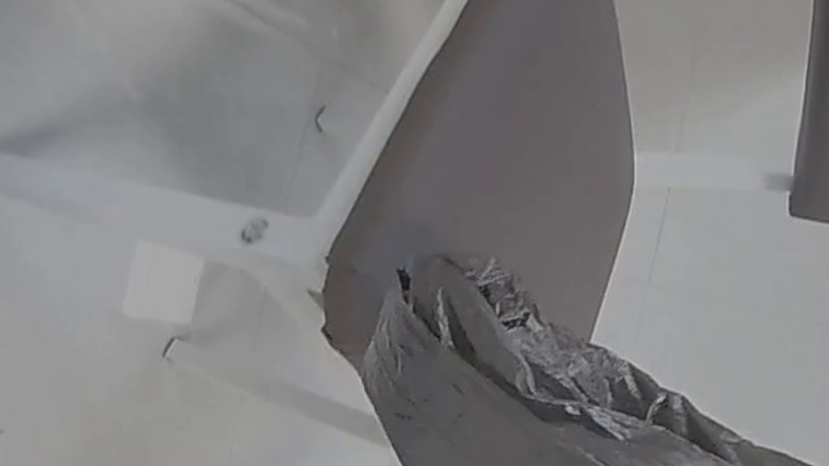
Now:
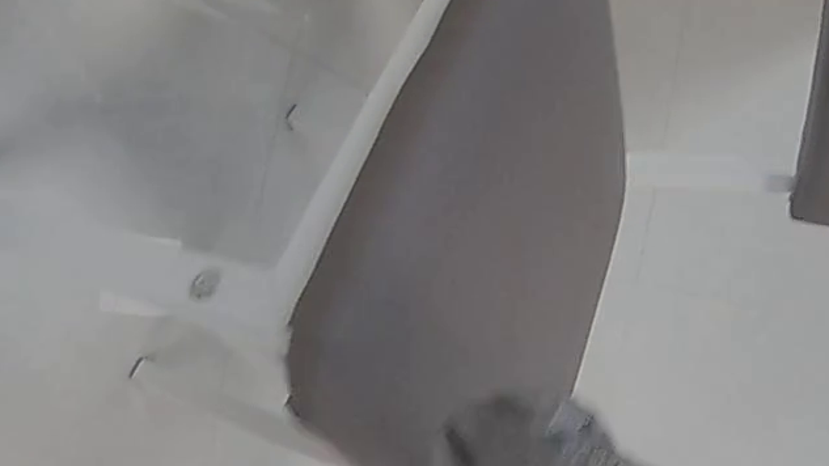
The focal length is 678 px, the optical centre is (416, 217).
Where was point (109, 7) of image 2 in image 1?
[156, 9]
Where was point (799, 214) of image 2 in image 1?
[799, 210]
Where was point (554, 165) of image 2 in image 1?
[560, 150]
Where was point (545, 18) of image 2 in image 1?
[552, 18]
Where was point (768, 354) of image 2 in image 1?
[774, 357]
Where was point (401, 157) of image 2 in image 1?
[424, 126]
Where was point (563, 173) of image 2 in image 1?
[569, 158]
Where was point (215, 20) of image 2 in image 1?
[252, 25]
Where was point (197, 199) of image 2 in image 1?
[231, 192]
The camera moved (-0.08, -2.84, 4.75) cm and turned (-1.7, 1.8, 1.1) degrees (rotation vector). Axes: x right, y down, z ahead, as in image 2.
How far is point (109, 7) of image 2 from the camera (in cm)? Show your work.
In image 1: (156, 9)
Lens distortion: too large to triangulate
Depth ≈ 59.8 cm
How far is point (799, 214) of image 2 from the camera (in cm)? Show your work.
In image 1: (799, 210)
Lens distortion: too large to triangulate
Depth ≈ 59.0 cm
